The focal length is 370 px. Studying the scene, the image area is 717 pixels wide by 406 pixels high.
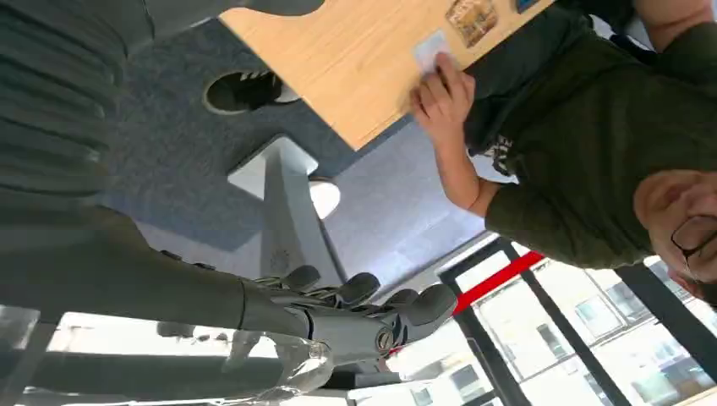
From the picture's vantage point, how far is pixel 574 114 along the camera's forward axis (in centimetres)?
74.9

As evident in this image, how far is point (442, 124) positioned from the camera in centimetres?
61.9

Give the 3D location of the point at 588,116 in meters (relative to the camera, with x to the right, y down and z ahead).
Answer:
(0.460, -0.179, 0.726)

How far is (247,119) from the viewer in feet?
4.644

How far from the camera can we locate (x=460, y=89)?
0.588m

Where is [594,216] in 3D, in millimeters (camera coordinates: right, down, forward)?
(449, 22, 691)

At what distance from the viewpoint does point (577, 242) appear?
0.706 meters

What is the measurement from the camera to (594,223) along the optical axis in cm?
69.3

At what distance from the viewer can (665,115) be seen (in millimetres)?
635

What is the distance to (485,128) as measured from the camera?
96.8cm

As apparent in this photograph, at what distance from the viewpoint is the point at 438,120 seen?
2.012ft

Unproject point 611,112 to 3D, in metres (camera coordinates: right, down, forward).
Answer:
(0.481, -0.178, 0.690)
